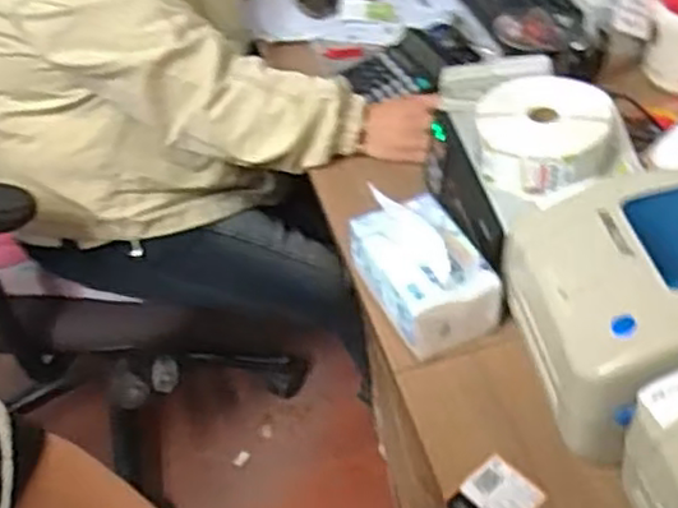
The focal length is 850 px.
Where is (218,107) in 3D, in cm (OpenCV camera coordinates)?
(-13.4, -16.6, 98.9)

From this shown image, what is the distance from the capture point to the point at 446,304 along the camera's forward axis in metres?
0.754

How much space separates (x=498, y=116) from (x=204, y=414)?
982 mm

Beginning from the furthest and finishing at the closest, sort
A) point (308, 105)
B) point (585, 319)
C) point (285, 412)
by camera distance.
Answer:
point (285, 412), point (308, 105), point (585, 319)

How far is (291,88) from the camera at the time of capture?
1000mm

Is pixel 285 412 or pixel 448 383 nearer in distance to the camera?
pixel 448 383

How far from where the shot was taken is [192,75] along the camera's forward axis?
1007mm

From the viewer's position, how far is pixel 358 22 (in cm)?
121.6

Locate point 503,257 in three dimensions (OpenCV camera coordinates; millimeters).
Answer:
(153, 3, 776)

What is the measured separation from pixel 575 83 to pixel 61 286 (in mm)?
813

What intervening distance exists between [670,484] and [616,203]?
23.6 centimetres

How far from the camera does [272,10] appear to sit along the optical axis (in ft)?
4.077

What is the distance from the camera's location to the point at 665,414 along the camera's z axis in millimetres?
565

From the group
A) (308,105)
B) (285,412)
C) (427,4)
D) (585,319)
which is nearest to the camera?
(585,319)

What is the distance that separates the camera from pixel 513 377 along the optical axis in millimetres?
800

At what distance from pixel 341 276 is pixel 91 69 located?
0.461 m

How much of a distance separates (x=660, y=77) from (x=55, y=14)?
712 mm

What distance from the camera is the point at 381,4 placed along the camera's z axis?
123.1 cm

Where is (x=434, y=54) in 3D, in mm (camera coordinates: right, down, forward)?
(125, -258, 1095)

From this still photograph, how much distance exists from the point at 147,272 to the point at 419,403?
578mm

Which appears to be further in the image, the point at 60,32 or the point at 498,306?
the point at 60,32

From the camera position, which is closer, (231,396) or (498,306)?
(498,306)

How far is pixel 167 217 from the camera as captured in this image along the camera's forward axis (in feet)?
3.957
